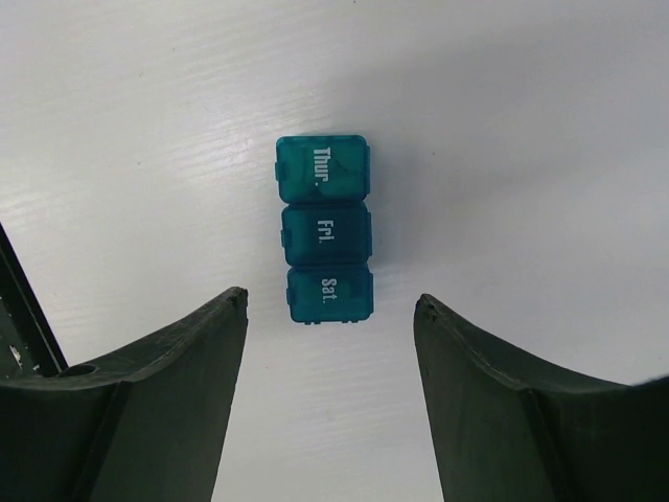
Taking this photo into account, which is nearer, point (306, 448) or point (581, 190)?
point (581, 190)

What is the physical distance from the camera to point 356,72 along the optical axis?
18.5 centimetres

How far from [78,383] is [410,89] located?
17.2 cm

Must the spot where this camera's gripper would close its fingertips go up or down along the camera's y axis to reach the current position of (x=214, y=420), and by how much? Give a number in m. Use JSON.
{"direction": "down", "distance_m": 0.029}

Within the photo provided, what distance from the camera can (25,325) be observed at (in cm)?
23.1

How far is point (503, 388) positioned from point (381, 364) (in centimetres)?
16.5

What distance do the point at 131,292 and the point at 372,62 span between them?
0.171 m

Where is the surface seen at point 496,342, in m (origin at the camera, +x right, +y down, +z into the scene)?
(0.037, 0.022, 0.096)

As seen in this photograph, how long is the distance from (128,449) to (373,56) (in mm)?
174

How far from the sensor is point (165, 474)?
0.081 meters

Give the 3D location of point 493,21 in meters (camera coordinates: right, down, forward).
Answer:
(0.069, -0.100, 0.177)

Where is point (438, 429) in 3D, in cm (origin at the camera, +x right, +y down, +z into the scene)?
(2.8, 5.0, 11.3)

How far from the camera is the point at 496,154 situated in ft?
0.634

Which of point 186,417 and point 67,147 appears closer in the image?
point 186,417

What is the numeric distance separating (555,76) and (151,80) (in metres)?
0.185

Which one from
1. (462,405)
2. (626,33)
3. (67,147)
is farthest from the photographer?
(67,147)

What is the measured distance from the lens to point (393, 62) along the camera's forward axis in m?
0.183

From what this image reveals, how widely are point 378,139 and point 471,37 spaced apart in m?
0.059

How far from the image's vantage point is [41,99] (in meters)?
0.193

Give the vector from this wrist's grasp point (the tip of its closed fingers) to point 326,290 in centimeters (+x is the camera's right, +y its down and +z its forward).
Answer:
(-0.2, 0.0, 4.0)

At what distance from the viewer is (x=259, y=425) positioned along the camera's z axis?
0.801 feet

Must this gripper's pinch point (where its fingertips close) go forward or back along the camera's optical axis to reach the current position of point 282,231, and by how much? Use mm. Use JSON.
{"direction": "forward", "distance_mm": 35}

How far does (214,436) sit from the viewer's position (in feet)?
0.372

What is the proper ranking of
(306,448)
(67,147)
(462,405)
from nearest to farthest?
(462,405) → (67,147) → (306,448)

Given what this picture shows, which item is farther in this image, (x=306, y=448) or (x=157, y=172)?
(x=306, y=448)

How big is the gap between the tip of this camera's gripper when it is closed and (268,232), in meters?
0.072

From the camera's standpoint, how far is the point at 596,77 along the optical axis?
0.597 ft
